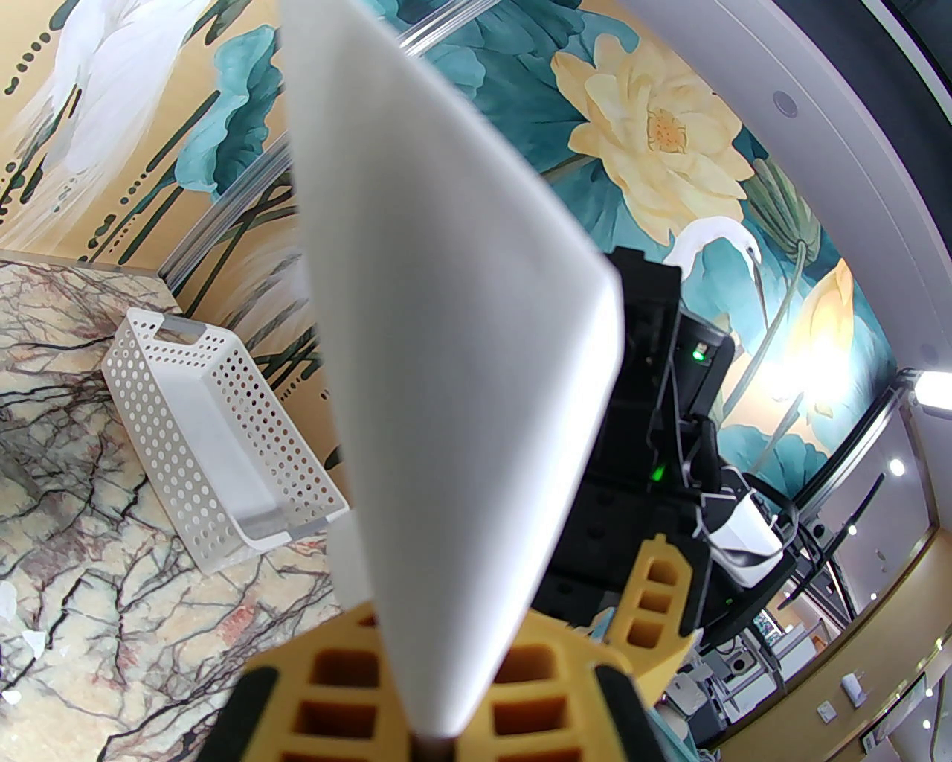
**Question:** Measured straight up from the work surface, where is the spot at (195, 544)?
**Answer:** around 2.0 cm

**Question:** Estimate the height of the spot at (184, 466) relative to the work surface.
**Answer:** around 6.3 cm

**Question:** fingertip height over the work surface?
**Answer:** around 31.2 cm

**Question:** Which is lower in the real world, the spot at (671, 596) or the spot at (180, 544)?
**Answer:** the spot at (180, 544)

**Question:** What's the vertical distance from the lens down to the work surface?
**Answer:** around 35.9 cm

